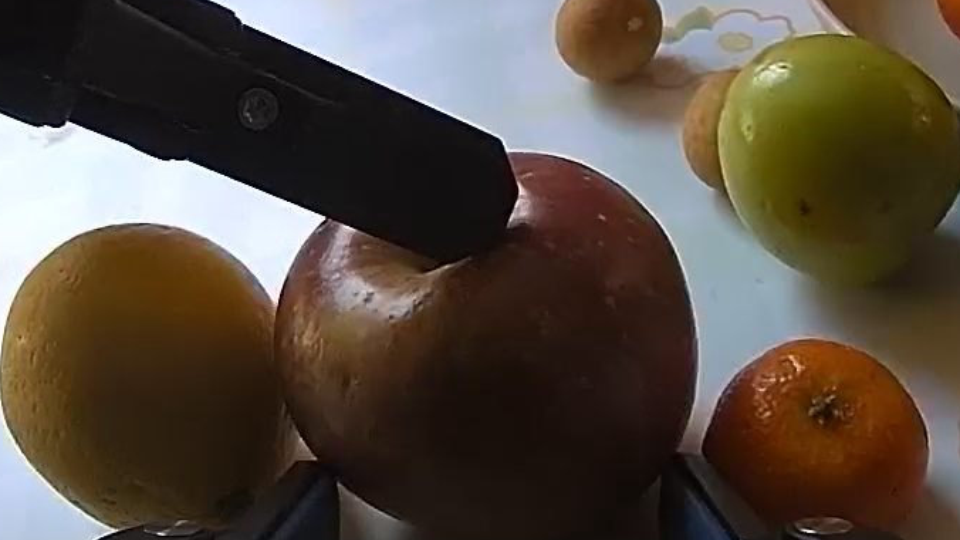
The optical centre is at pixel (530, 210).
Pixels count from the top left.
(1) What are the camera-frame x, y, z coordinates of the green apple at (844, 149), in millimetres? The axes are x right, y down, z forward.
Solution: [59, -13, 178]
